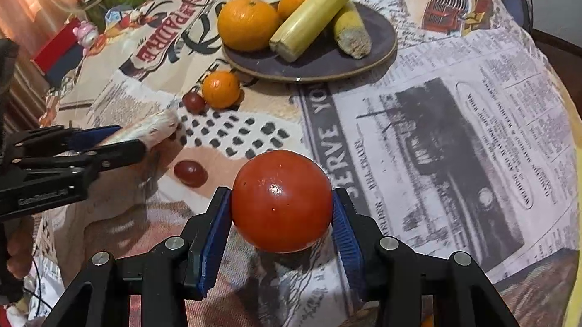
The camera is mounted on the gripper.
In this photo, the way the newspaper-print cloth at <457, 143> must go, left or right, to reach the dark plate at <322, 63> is left.
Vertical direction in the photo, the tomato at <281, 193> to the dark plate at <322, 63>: up.
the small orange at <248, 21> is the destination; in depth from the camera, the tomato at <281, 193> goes farther
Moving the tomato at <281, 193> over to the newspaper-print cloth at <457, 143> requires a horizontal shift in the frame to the right.
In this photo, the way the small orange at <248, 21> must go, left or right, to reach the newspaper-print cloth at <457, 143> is right.
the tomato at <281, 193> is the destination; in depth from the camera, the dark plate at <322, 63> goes closer
